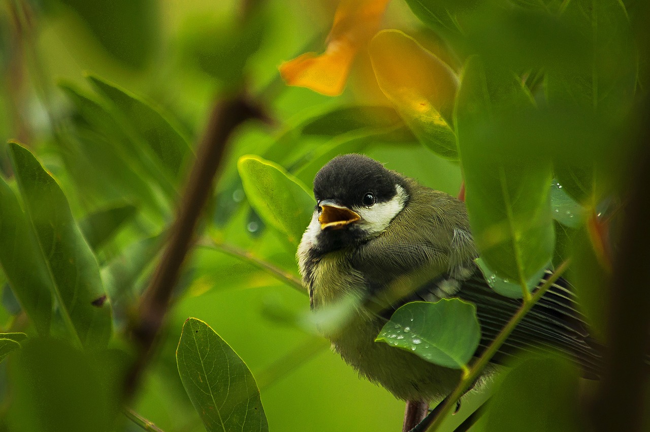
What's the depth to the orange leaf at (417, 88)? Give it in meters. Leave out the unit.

0.200

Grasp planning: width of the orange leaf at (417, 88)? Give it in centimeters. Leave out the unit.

1.5

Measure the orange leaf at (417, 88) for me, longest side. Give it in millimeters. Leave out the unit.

33

